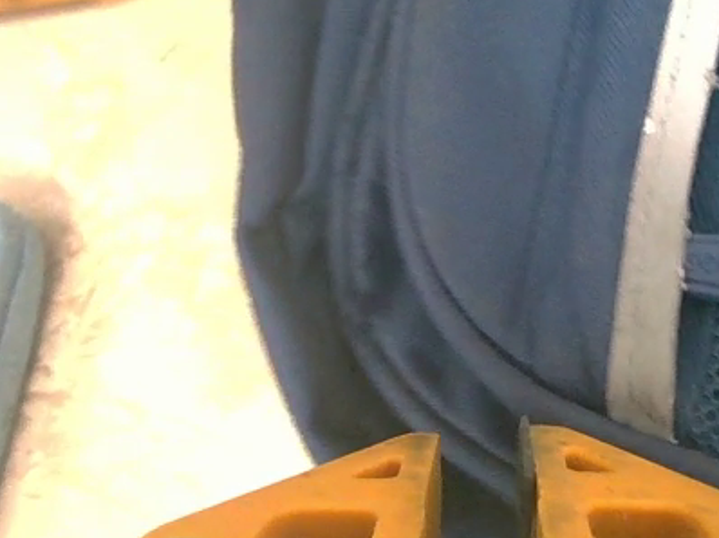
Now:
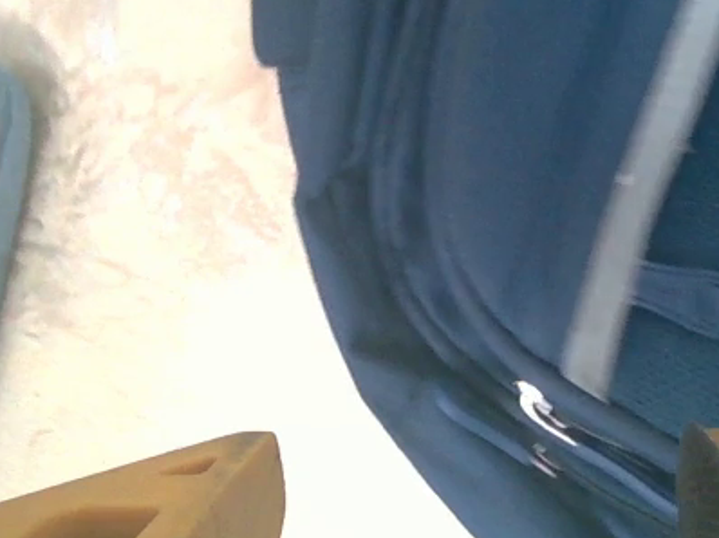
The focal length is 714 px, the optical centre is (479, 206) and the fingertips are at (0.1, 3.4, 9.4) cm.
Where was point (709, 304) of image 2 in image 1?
out of view
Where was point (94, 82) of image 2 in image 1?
[108, 218]
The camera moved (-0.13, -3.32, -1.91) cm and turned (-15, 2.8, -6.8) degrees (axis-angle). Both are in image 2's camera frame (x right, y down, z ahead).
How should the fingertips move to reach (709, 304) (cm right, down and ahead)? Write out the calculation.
Match in image 1: out of view, so can't triangulate
Depth by eye: about 14.7 cm
Right of the camera = (x - centre x) * depth / focal length = (709 - 479) * 14.7 / 714 = 4.7 cm
Down from the camera = (y - centre y) * depth / focal length = (304 - 206) * 14.7 / 714 = 2.0 cm
Offset = (right, down, depth) - fingertips = (4.7, 2.0, 14.7) - (0.1, 3.4, 9.4) = (4.6, -1.4, 5.3) cm
If I closed now, would that point be between the fingertips? no
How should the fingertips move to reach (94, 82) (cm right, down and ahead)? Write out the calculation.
Match in image 1: (108, 218)
Lens distortion: small
Without the rotation = (108, 218) rotated by (15, -2.8, 6.8) degrees = (59, -25)
Parallax in y = -25 - 82 = -107 px
Pixels from centre = -25 - 206 = -231 px
Depth = (focal length * move down - pixels from centre * move ahead) / parallax = (714 * (-3.32) - (-231) * (-1.91)) / (-107) = (-2370.48 - 441.21) / (-107) = -2811.69 / (-107) = 26.3 cm
Right of the camera = (x - centre x) * depth / focal length = (94 - 479) * 26.3 / 714 = -14.2 cm
Down from the camera = (y - centre y) * depth / focal length = (82 - 206) * 26.3 / 714 = -4.6 cm
Offset = (right, down, depth) - fingertips = (-14.2, -4.6, 26.3) - (0.1, 3.4, 9.4) = (-14.3, -8.0, 16.9) cm
If I closed now, would that point be between the fingertips? no
